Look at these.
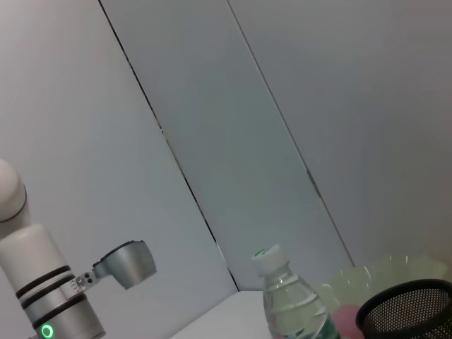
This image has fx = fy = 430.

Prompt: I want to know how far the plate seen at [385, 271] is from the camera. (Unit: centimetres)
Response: The plate seen at [385, 271] sits about 58.2 centimetres away.

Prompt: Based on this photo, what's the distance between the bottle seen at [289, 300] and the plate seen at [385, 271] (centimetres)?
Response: Looks like 24.2 centimetres.

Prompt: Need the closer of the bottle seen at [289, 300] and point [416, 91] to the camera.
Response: The bottle seen at [289, 300] is nearer.

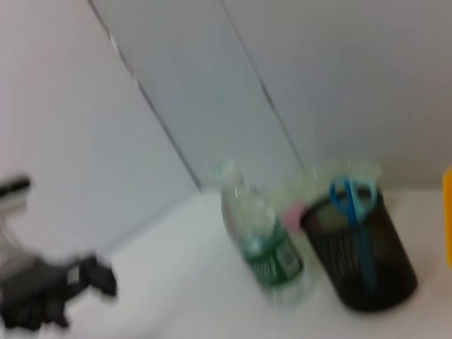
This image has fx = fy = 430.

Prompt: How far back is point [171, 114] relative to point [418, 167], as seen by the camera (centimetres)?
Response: It's 40.0 centimetres deeper.

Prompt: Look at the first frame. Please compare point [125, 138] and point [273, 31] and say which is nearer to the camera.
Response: Pretty sure it's point [273, 31].

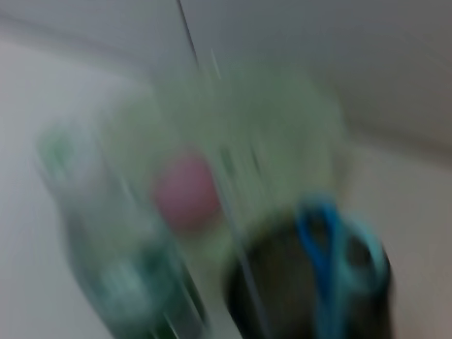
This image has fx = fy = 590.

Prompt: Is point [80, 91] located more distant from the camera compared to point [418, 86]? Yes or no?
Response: yes

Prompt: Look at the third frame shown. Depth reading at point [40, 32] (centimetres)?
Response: Estimated at 72.8 centimetres.

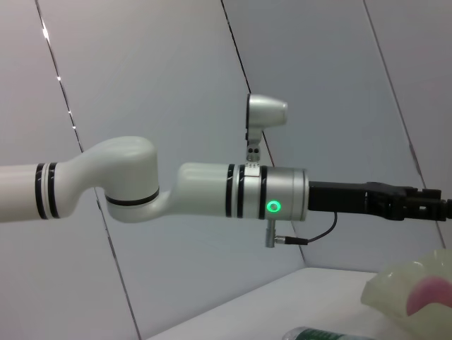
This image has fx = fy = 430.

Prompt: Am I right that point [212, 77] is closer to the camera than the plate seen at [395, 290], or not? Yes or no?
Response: no

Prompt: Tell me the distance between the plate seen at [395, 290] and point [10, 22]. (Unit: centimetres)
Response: I get 79.9 centimetres.

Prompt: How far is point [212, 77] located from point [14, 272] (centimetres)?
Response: Around 55.8 centimetres, point to point.

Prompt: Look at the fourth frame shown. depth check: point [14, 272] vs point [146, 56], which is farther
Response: Point [146, 56] lies farther out.

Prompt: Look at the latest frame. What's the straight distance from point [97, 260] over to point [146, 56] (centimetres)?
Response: Just about 43.0 centimetres.

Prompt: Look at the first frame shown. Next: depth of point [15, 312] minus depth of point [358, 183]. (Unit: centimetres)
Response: The gap is 18.3 centimetres.

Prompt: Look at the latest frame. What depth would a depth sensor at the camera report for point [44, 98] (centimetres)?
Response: I'd estimate 81.8 centimetres.

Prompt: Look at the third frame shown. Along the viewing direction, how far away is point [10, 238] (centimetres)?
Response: The camera is 51.2 centimetres from point [10, 238].

